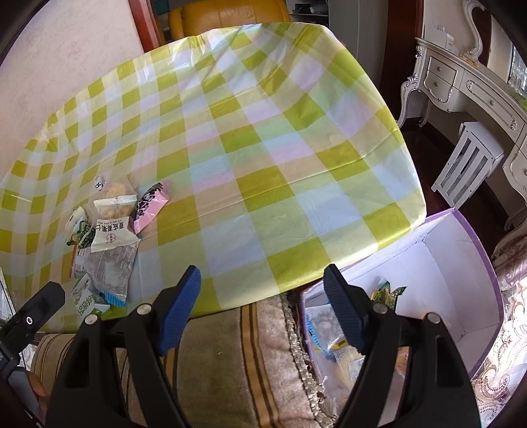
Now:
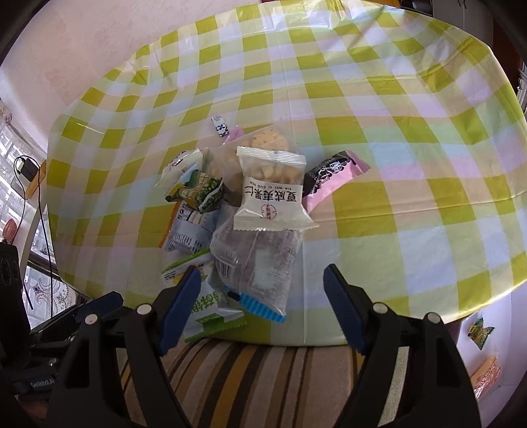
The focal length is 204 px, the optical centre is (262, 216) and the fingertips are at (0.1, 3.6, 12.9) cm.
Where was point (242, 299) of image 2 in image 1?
[105, 296]
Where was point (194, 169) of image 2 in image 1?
[81, 220]
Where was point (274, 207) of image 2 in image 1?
[114, 234]
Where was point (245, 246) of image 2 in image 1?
[98, 261]
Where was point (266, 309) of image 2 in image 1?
[117, 299]
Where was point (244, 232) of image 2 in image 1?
[96, 253]
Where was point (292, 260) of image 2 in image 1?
[125, 265]
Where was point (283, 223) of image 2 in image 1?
[118, 243]
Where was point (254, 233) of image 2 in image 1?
[101, 252]
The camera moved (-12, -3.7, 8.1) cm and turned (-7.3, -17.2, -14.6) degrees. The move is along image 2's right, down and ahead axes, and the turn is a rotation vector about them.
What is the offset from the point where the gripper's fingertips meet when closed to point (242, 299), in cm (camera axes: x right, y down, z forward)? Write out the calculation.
Same point in image 1: (105, 296)
Lens distortion: too large to triangulate
Estimated depth ≈ 14.2 cm
Right of the camera ≈ -1.5 cm
Down from the camera ≈ 6.1 cm
From the fingertips = (right, down, depth) - fingertips = (-1.5, 6.1, 14.2) - (0.1, 3.6, 12.9) = (-1.6, 2.5, 1.3) cm
Between the fingers? no
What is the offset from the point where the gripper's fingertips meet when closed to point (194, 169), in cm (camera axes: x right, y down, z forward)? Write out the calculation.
Same point in image 1: (81, 220)
Lens distortion: too large to triangulate
Estimated depth ≈ 21.0 cm
Right of the camera ≈ -7.5 cm
Down from the camera ≈ -5.2 cm
From the fingertips = (right, down, depth) - fingertips = (-7.5, -5.2, 21.0) - (0.1, 3.6, 12.9) = (-7.6, -8.8, 8.1) cm
Between the fingers? no
